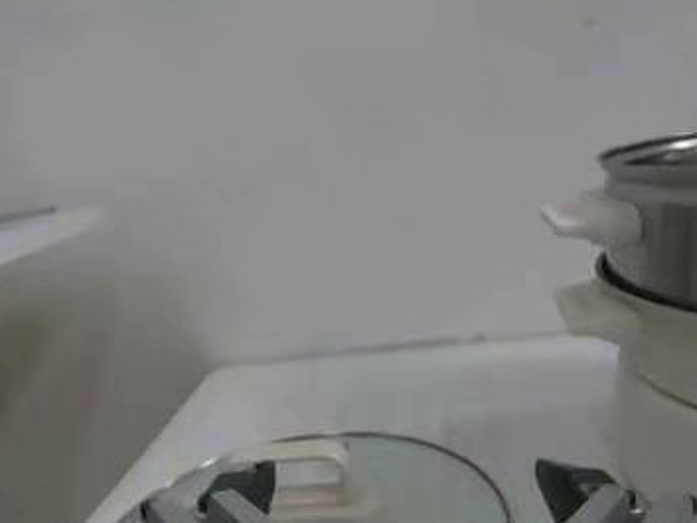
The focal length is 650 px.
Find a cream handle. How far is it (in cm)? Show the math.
Pixel: (597, 220)
Opposite edges: (543, 218), (638, 218)
Size in pixels = 638 − 543 = 95 px
Actual size ≈ 5.3 cm
Depth = focal length × actual size ÷ size in pixels = 650 × 5.3 ÷ 95 = 36.3 cm
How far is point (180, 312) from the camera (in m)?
0.78
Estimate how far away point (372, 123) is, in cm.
69.4
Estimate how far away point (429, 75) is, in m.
0.68
